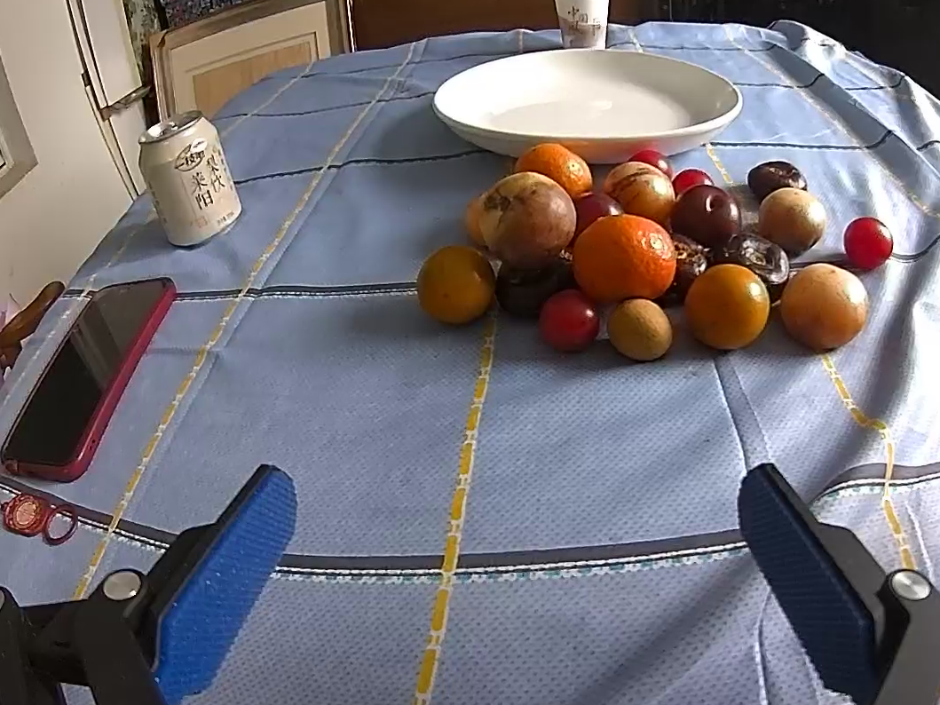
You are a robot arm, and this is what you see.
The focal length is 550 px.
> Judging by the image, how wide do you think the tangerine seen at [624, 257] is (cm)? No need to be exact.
About 4 cm across.
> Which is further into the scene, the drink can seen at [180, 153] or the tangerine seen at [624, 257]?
the drink can
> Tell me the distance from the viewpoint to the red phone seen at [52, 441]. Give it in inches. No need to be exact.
I'd estimate 8 in.
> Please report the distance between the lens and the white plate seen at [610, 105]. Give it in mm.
Close to 467 mm.
